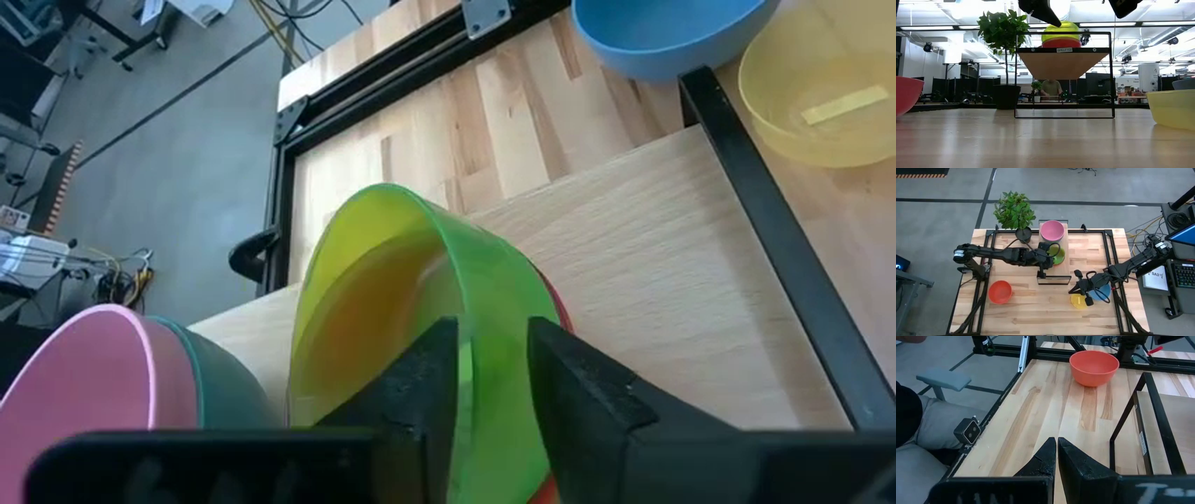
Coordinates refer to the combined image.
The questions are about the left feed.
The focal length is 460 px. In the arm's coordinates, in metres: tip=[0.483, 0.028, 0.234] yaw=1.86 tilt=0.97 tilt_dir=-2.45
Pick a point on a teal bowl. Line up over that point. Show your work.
Teal bowl: at (212, 399)
Spot straight below the gripper: (653, 442)
Error right in the image ≈ -0.135 m
Error up in the image ≈ 0.003 m
Image right, in the arm's axes = (cos(yaw), sin(yaw)) = (cos(1.86), sin(1.86)) = (-0.285, 0.958)
Image up, in the arm's axes = (-sin(yaw), cos(yaw)) = (-0.958, -0.285)
Move = error right · image right + error up · image up = -0.135 · (-0.285, 0.958) + 0.003 · (-0.958, -0.285) = (0.036, -0.130) m
New position = tip + move = (0.483, 0.028) + (0.036, -0.130) = (0.519, -0.102) m
Distance to move = √(0.036² + (-0.130)²) = 0.135 m
Lined up before the move (within 0.02 m)? 0.135 ≥ 0.02, so no
